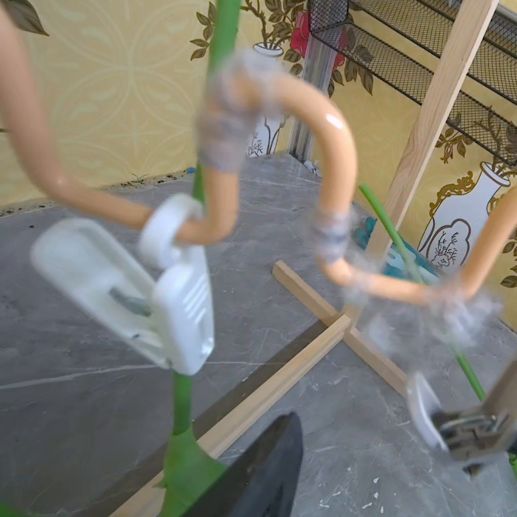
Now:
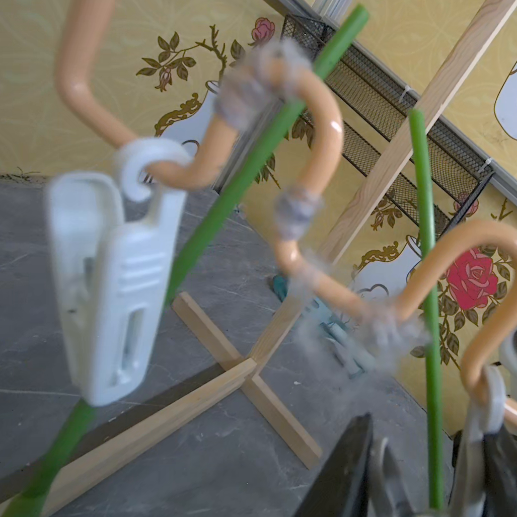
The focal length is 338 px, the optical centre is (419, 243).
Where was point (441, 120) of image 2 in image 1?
[502, 13]
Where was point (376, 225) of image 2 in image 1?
[446, 157]
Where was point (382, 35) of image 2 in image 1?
out of view
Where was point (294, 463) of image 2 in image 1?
[400, 402]
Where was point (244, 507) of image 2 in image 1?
[362, 443]
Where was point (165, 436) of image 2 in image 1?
[288, 389]
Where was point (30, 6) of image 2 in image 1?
[86, 23]
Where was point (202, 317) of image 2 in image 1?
[298, 281]
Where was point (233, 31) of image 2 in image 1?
out of view
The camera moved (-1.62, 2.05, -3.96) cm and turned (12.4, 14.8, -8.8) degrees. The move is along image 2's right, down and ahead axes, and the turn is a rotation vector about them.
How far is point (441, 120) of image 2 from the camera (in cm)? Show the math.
In image 1: (502, 13)
Lens distortion: small, but non-square pixels can throw off triangulation
Depth by eye ≈ 61.6 cm
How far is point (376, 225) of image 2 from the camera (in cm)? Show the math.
In image 1: (446, 157)
Lens distortion: small, but non-square pixels can throw off triangulation
Depth by eye ≈ 71.2 cm
